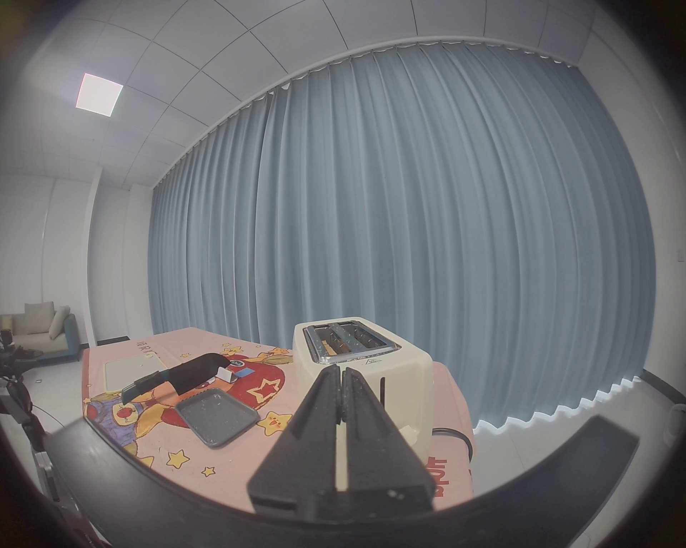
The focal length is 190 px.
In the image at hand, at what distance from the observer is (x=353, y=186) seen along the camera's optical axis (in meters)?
1.052

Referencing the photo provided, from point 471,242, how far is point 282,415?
1.047 meters

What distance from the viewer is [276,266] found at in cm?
122.3

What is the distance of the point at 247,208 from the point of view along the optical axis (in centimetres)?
130.6

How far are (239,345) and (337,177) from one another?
40.49 inches

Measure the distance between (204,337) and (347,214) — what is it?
3.212ft

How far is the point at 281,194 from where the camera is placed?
1188 mm

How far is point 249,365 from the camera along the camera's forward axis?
0.459 meters

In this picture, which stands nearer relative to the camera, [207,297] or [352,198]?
[352,198]

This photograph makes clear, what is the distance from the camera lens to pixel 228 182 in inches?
55.69

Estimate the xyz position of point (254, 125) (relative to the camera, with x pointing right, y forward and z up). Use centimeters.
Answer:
(-82.2, 134.4, 139.0)

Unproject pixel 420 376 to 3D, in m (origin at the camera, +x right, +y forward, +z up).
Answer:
(0.070, 0.147, -0.093)

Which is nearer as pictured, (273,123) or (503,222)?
(503,222)

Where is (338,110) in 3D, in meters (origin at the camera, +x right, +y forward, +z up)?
(-0.031, 1.080, 1.196)

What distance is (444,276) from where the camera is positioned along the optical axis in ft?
2.922

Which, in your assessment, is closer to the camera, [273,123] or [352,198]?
[352,198]

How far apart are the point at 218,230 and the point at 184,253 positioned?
2.367ft

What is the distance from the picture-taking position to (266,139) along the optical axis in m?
1.244

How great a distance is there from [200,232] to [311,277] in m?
1.397

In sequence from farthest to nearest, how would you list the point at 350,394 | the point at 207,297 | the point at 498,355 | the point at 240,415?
the point at 207,297
the point at 498,355
the point at 240,415
the point at 350,394

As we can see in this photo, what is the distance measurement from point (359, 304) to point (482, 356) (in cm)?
74.6

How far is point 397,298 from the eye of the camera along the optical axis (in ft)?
3.177

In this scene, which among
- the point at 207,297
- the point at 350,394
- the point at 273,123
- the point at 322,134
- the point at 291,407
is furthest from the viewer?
the point at 207,297
